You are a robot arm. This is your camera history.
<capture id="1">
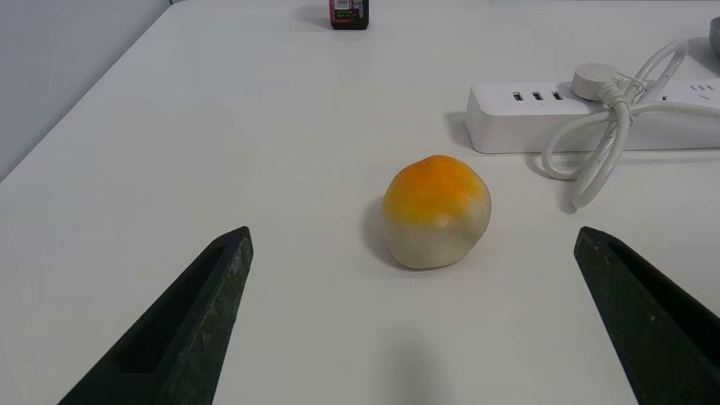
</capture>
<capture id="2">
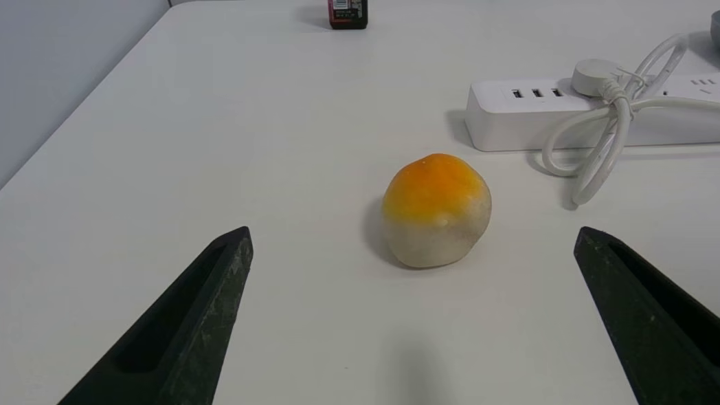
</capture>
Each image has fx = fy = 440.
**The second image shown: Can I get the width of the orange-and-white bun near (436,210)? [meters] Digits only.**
0.055

